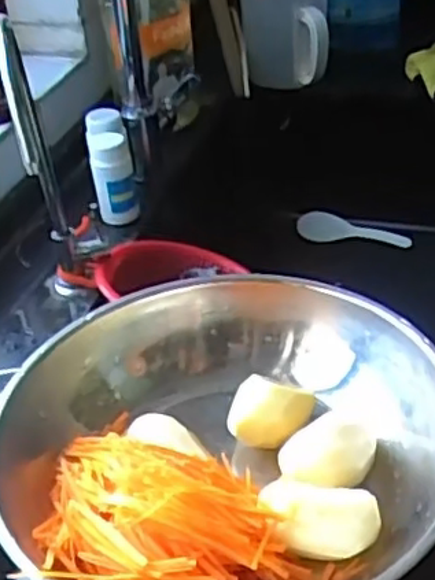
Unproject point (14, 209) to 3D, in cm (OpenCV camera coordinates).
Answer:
(-21.0, -8.4, 85.1)

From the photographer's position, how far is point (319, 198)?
3.962 feet

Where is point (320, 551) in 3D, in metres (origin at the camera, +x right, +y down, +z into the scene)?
(0.065, 0.164, 0.492)

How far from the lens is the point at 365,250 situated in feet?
3.790

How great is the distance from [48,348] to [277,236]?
0.626 meters

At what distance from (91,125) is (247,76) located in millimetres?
323

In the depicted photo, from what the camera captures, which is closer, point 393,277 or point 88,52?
point 88,52

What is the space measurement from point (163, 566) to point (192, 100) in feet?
2.545

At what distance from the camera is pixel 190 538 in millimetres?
462

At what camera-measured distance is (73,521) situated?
1.644 ft

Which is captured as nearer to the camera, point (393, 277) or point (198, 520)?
point (198, 520)

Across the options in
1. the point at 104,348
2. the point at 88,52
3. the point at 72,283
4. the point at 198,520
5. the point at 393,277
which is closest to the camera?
the point at 198,520

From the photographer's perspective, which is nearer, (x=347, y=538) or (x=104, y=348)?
(x=347, y=538)

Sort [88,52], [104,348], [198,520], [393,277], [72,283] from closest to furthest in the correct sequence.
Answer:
[198,520] < [104,348] < [72,283] < [88,52] < [393,277]

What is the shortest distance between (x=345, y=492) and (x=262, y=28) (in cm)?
74.1

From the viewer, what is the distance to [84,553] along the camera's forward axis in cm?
48.2

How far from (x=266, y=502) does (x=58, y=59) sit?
28.05 inches

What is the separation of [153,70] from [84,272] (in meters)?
0.356

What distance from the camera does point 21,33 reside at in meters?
1.030

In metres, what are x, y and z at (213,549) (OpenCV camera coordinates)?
(-0.002, 0.151, 0.460)

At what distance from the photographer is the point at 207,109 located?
1.117 m

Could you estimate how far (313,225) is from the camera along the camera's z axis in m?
1.189

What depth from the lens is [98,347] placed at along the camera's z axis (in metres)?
0.623
